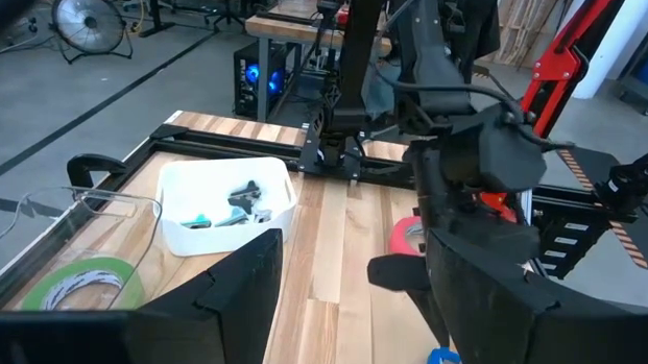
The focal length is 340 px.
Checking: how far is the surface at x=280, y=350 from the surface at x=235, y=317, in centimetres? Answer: 38.0
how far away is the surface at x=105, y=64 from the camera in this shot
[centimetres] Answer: 321.1
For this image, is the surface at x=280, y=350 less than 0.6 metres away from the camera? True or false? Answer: true
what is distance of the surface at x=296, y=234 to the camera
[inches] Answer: 22.0
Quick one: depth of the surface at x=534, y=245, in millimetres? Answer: 305
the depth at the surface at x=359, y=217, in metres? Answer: 0.611
